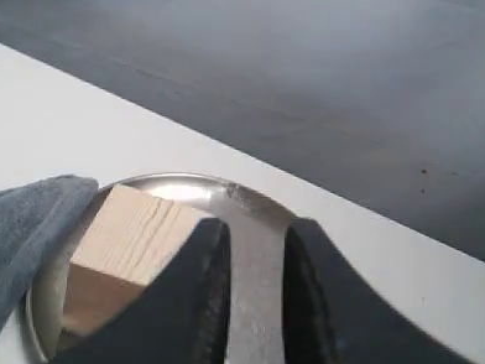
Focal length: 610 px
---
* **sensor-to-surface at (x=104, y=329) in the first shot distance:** 0.078 m
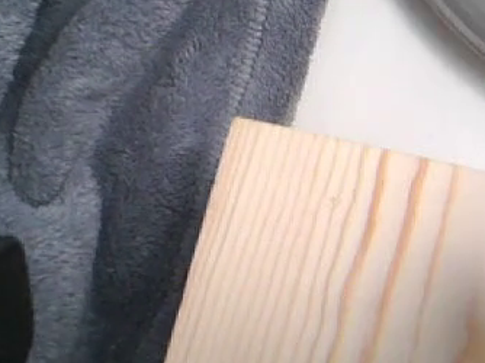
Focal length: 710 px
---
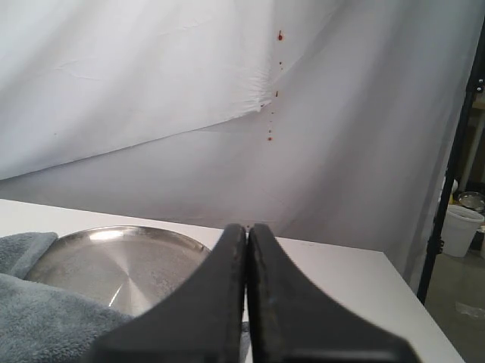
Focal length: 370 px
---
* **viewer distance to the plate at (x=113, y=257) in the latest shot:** 0.569 m
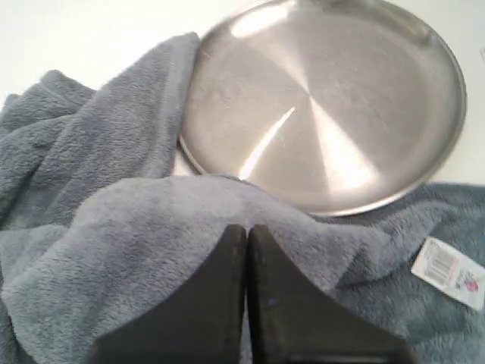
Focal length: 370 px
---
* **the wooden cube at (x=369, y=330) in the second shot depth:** 0.154 m
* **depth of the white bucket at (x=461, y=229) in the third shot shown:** 2.510 m
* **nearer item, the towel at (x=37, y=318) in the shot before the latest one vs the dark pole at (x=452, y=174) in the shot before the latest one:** the towel
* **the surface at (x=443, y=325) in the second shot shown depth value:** 0.152 m
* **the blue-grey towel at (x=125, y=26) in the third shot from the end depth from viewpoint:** 0.233 m
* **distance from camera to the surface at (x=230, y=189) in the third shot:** 1.046 m
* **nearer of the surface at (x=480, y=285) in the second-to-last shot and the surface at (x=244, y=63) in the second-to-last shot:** the surface at (x=244, y=63) in the second-to-last shot
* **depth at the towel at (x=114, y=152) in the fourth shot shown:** 0.321 m
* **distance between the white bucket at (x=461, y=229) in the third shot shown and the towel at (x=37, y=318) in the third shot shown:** 2.752 m
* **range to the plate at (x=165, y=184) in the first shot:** 0.592 m
